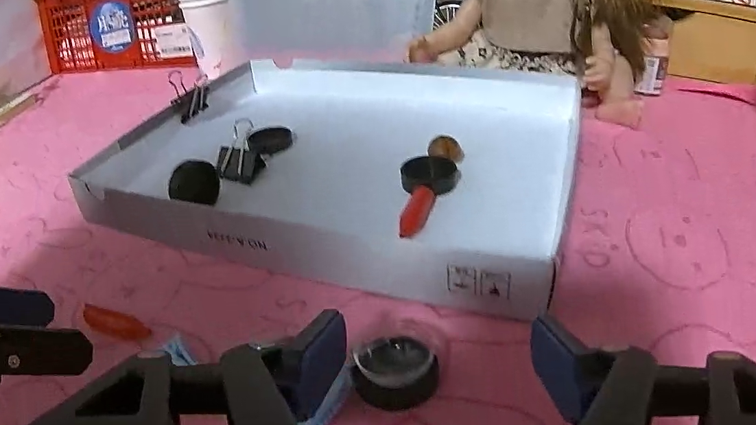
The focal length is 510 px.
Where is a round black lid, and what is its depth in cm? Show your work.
Pixel: (397, 369)
Endpoints: (352, 373), (439, 373)
Size in the image = 439 - 352 = 87 px
True size ~ 3.3 cm
Distance from the camera = focal length * true size / size in the image = 510 * 3.3 / 87 = 19.3 cm
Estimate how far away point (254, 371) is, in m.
0.081
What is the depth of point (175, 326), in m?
0.212
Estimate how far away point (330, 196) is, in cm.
30.1
